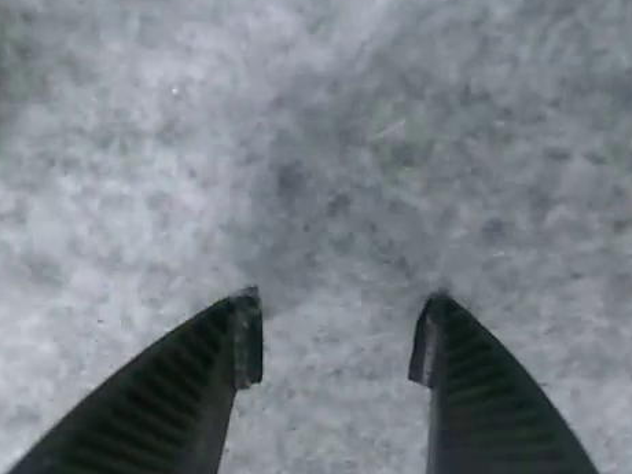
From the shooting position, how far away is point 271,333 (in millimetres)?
127

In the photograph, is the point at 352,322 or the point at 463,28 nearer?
the point at 463,28

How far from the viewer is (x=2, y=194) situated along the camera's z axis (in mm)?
113

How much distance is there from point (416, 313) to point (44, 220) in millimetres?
74

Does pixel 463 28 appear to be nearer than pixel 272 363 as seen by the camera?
Yes

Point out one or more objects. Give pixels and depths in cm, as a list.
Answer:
- desk [405,88]: 10.2 cm

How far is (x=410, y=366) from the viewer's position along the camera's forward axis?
12.7cm

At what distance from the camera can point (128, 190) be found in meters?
0.112

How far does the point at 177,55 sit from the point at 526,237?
0.070 m

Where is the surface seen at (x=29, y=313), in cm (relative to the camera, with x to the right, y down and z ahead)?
(-5.8, 1.6, 12.6)

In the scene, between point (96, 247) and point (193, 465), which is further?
point (96, 247)

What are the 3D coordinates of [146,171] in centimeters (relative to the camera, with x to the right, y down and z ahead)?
(-3.0, -1.2, 11.0)

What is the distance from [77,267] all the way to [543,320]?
9.2 cm

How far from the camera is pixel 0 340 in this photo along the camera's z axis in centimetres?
13.0

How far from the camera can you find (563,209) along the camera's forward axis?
4.40 inches

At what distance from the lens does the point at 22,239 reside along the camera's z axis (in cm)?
11.8

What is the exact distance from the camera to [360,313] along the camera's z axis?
0.124 meters

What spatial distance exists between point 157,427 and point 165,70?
57mm
